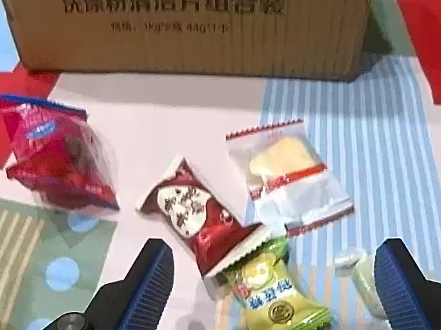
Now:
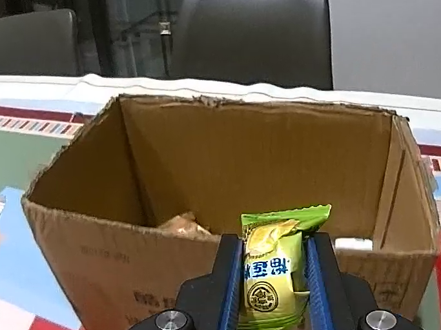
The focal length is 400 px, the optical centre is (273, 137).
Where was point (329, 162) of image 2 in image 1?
out of view
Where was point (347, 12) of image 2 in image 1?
out of view
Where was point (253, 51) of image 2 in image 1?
out of view
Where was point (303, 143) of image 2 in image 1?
out of view
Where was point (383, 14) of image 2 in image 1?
out of view
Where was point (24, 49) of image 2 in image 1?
out of view
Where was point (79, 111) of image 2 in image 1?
out of view
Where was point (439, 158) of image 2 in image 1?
out of view
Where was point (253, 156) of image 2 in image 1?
out of view
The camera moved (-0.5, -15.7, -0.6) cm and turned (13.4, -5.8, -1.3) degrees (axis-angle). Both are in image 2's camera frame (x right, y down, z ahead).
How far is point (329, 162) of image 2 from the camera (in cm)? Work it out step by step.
Match in image 1: out of view, so can't triangulate
Estimated depth ~ 31.9 cm
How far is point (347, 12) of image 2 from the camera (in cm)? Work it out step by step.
Match in image 1: out of view, so can't triangulate
Estimated depth ~ 131.0 cm
